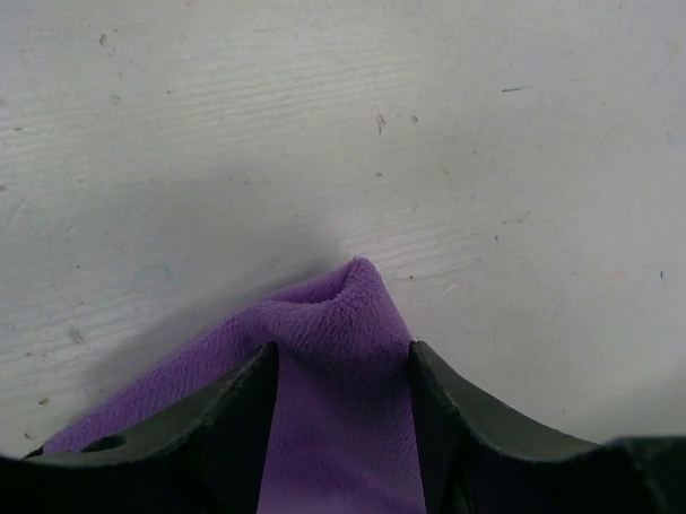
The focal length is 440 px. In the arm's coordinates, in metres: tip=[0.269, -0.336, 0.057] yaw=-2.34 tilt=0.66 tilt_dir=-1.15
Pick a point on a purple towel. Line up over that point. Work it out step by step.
Purple towel: pixel (331, 303)
Where the gripper would land: (342, 344)
Offset right in the picture ≈ -0.003 m
Offset up in the picture ≈ 0.013 m
Picture right, in the arm's axes = (cos(yaw), sin(yaw)) = (cos(-2.34), sin(-2.34)) = (-0.696, -0.718)
Picture up, in the arm's axes = (-sin(yaw), cos(yaw)) = (0.718, -0.696)
Move = offset right × picture right + offset up × picture up = -0.003 × (-0.696, -0.718) + 0.013 × (0.718, -0.696) = (0.011, -0.007) m
New position = tip + move = (0.269, -0.336) + (0.011, -0.007) = (0.280, -0.343) m
Distance to move = √(0.011² + (-0.007)²) = 0.013 m
Lined up already (within 0.02 m)? 0.013 < 0.02, so yes
